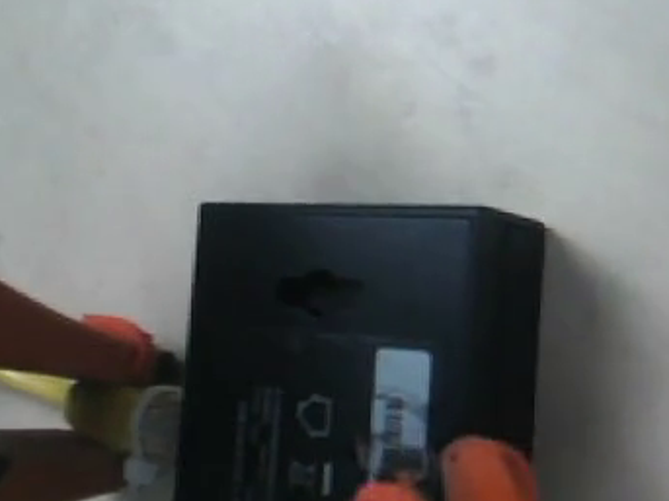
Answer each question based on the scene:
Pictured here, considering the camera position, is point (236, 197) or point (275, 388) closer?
point (275, 388)

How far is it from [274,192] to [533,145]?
0.051 meters

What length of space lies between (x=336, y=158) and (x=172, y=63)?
0.046 m

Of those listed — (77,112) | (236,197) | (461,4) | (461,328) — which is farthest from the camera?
(77,112)

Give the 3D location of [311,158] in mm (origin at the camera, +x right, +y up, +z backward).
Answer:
(-4, 16, -172)

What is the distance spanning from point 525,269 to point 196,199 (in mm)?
76

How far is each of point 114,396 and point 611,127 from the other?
97 mm

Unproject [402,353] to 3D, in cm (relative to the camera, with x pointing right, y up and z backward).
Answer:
(0.9, -1.4, -13.1)

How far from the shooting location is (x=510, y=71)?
0.493 feet

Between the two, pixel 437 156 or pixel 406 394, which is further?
pixel 437 156

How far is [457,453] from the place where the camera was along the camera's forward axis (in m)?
0.109

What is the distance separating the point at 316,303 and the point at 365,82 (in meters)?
0.046

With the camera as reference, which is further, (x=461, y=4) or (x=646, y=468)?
(x=461, y=4)

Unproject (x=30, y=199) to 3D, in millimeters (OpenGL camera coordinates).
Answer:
(-64, 11, -216)

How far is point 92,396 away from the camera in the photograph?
0.177 m

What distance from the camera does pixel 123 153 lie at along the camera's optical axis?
7.90 inches

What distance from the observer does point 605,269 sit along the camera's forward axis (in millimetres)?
138

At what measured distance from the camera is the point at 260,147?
0.588ft

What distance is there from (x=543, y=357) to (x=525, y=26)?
0.052 metres

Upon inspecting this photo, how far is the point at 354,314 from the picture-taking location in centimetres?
13.6

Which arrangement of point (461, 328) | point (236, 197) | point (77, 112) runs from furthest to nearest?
point (77, 112) → point (236, 197) → point (461, 328)

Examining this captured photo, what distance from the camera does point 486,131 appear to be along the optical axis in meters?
0.152

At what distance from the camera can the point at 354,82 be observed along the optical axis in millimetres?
168
